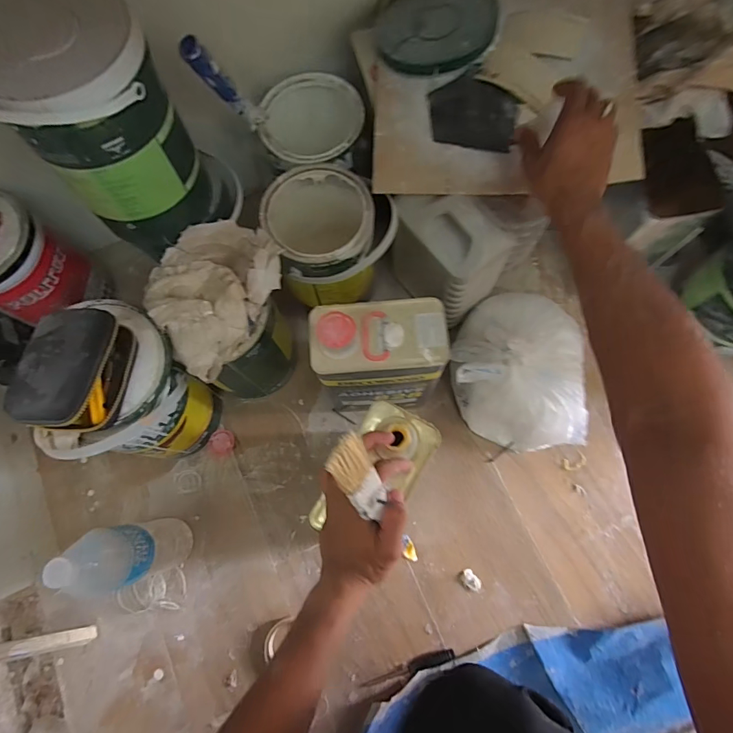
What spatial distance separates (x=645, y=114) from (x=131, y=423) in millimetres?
751

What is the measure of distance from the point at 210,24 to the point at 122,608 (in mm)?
882

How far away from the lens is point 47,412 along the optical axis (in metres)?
0.417

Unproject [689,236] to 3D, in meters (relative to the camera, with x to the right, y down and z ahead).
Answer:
(0.475, -0.188, 0.610)

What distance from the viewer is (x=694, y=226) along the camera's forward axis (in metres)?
0.592

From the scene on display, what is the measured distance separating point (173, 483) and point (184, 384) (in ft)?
0.745

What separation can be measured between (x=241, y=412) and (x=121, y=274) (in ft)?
1.223

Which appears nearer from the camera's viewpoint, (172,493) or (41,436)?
(41,436)

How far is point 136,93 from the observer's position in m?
0.424

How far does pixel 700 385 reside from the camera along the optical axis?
0.261 meters

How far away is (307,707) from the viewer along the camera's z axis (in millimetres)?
319

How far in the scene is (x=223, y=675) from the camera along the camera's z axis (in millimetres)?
606

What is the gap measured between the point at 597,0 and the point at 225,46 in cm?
52.5

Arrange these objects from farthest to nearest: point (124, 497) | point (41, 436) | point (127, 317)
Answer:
1. point (124, 497)
2. point (127, 317)
3. point (41, 436)

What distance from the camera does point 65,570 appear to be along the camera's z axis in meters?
0.432

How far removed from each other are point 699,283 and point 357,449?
2.213 ft

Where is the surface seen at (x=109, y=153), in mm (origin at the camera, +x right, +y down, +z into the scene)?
(-273, -225, 453)

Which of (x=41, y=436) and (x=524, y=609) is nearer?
(x=41, y=436)

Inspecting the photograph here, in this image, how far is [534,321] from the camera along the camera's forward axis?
2.097 ft

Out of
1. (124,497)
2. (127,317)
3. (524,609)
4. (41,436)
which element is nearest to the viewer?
(41,436)

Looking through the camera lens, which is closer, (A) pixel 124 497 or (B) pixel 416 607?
(B) pixel 416 607

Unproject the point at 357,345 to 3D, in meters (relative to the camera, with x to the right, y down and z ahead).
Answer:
(-0.010, -0.024, 0.502)

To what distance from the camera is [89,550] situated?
0.473m
